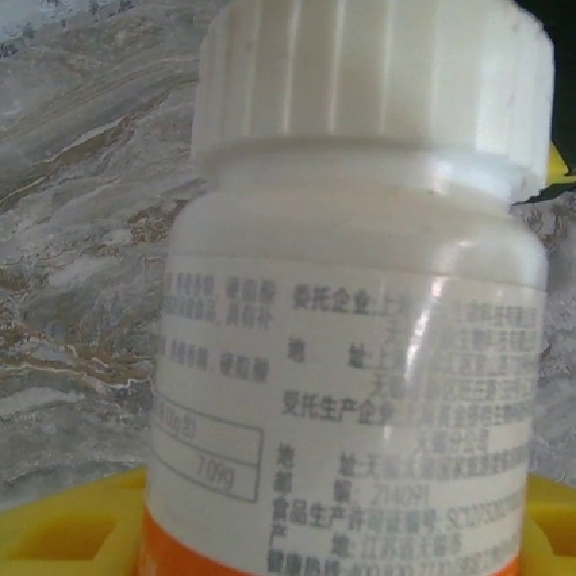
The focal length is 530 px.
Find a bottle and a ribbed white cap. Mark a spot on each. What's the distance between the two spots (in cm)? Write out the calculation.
Bottle: at (353, 283), depth ~ 4.7 cm
Ribbed white cap: at (426, 62), depth ~ 4.7 cm
Offset in the image plane ~ 2.1 cm
Depth offset = 4.7 - 4.7 = 0.0 cm
Straight-line distance = sqrt(offset in the image plane**2 + depth offset**2) = sqrt(2.1**2 + 0.0**2) = 2.1 cm
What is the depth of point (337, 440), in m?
0.047
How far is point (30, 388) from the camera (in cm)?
26.5
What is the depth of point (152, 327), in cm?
29.4
